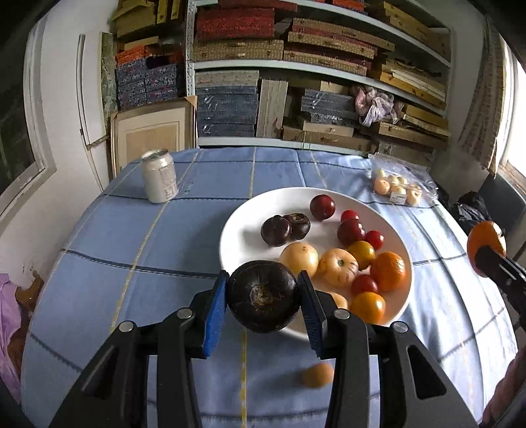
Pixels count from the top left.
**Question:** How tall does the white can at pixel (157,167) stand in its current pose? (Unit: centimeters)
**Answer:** Approximately 8.4 cm

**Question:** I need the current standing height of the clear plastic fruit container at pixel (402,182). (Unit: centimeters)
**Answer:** Approximately 6.9 cm

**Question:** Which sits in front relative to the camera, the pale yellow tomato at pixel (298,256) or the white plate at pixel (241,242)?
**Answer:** The pale yellow tomato

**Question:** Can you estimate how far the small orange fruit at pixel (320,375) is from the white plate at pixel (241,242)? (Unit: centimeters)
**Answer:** Approximately 18.4 cm

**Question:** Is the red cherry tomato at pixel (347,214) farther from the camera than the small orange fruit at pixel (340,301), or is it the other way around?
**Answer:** The red cherry tomato

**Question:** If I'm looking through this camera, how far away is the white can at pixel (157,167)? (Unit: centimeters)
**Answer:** Approximately 29.7 cm

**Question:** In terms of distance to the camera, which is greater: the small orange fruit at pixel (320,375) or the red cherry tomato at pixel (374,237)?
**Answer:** The red cherry tomato

